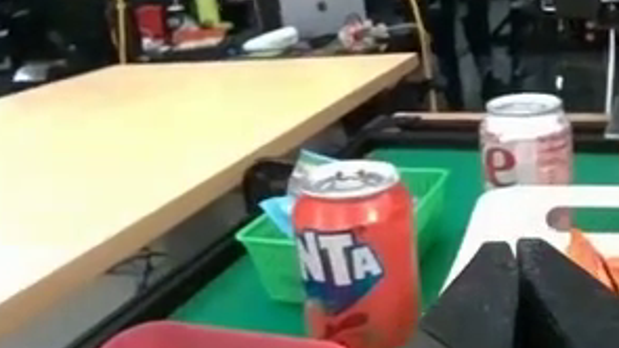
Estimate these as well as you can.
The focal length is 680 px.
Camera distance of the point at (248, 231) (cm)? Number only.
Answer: 49.0
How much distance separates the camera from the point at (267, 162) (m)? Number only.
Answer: 0.717
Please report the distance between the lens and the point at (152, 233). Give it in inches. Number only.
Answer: 25.9
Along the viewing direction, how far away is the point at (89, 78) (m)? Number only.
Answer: 1.478
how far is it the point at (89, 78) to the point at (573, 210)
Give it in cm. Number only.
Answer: 123.7
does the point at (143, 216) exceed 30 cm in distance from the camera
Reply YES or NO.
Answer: YES.
